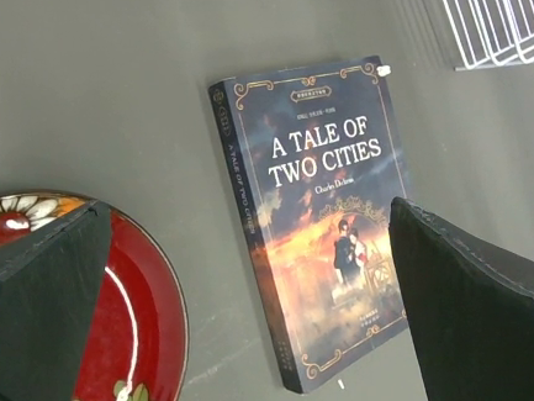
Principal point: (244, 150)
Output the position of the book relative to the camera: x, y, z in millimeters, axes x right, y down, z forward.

46, -7, 341

